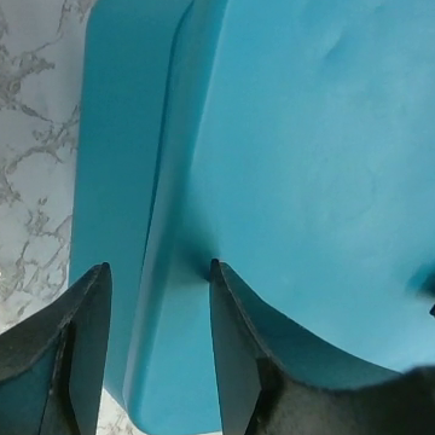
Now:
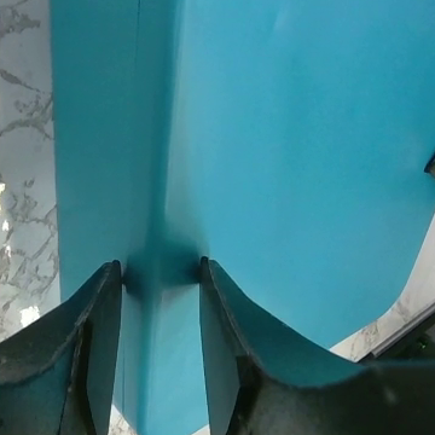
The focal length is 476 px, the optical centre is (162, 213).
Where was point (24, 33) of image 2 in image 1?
[42, 73]
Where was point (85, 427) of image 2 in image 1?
on the gripper
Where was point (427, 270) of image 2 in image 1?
hidden
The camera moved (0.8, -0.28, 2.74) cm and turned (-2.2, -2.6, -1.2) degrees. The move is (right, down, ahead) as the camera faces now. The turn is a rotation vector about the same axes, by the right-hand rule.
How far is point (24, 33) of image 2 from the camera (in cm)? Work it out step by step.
Match in image 1: (42, 73)
Lens distortion: small
With the camera's turn undone = (42, 73) rotated by (2.2, 2.6, 1.2) degrees = (67, 52)
Disparity in x = 67 - 24 = 43 px
Pixels from centre = 67 - 162 = -95 px
Depth = (focal length × move right - pixels from centre × move ahead) / disparity = (476 × 0.8 - (-95) × 2.74) / 43 = (380.8 - (-260.3)) / 43 = 641.1 / 43 = 14.9 cm
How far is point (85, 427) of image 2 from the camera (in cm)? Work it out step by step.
Match in image 1: it moves with the camera, so can't triangulate
Depth by eye ≈ 8.7 cm
